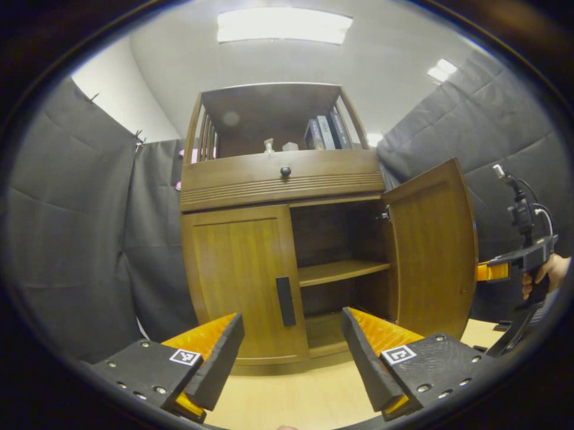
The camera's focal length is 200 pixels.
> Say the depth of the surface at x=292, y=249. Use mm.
Around 450mm.
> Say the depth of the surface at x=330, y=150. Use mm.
Around 500mm.
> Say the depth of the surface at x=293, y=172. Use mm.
Around 481mm.
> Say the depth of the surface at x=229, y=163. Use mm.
Around 475mm.
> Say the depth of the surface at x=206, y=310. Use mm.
Around 402mm.
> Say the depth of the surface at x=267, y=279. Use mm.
Around 434mm.
